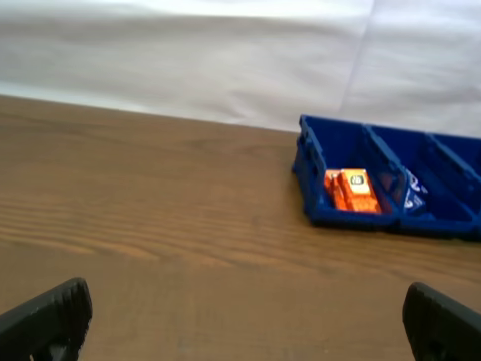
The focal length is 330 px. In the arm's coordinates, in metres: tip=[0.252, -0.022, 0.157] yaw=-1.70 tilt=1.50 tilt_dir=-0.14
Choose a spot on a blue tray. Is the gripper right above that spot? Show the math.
Blue tray: pixel (469, 174)
Where the gripper would land: below the image
Error right in the image ≈ 0.274 m
Error up in the image ≈ 0.292 m
Image right, in the arm's axes = (cos(yaw), sin(yaw)) = (cos(-1.70), sin(-1.70)) = (-0.129, -0.992)
Image up, in the arm's axes = (-sin(yaw), cos(yaw)) = (0.992, -0.129)
Move = error right × image right + error up × image up = 0.274 × (-0.129, -0.992) + 0.292 × (0.992, -0.129) = (0.254, -0.309) m
Goal = tip + move = (0.252, -0.022) + (0.254, -0.309) = (0.506, -0.331) m
Distance to move = √(0.254² + (-0.309)²) = 0.400 m
Lined up (within 0.02 m)? 0.400 ≥ 0.02, so no
